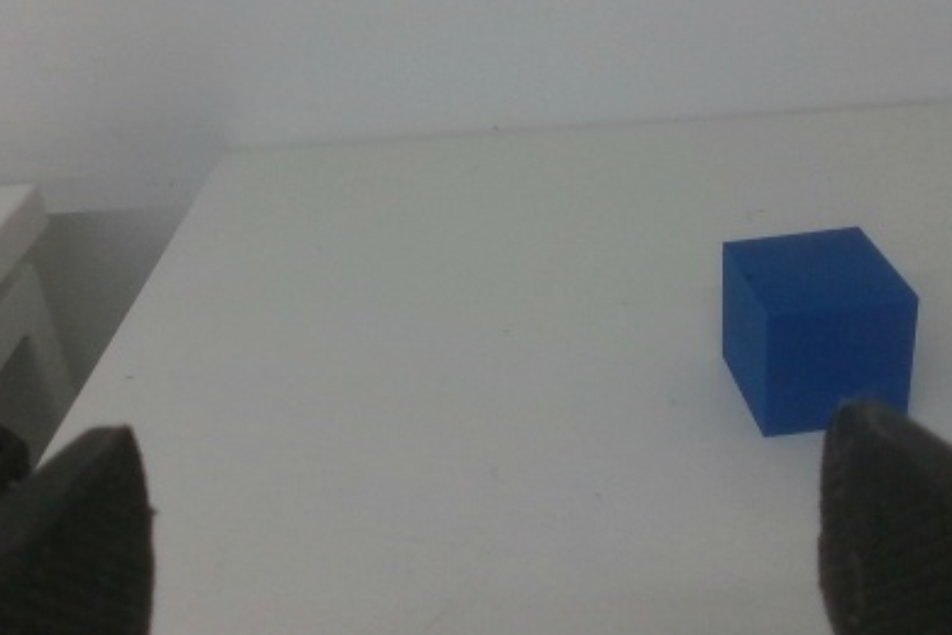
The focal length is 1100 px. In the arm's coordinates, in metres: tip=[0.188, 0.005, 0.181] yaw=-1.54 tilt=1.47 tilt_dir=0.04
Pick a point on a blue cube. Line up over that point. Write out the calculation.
Blue cube: pixel (818, 333)
Spot straight below the gripper: below the picture
Error right in the picture ~ 0.106 m
Error up in the picture ~ 0.215 m
Picture right, in the arm's axes = (cos(yaw), sin(yaw)) = (cos(-1.54), sin(-1.54)) = (0.031, -1.000)
Picture up, in the arm's axes = (-sin(yaw), cos(yaw)) = (1.000, 0.031)
Move = error right * picture right + error up * picture up = 0.106 * (0.031, -1.000) + 0.215 * (1.000, 0.031) = (0.218, -0.099) m
Goal = tip + move = (0.188, 0.005) + (0.218, -0.099) = (0.406, -0.094) m
Length of the move = sqrt(0.218**2 + (-0.099)**2) = 0.239 m
Lined up already (within 0.02 m)? 0.239 >= 0.02, so no
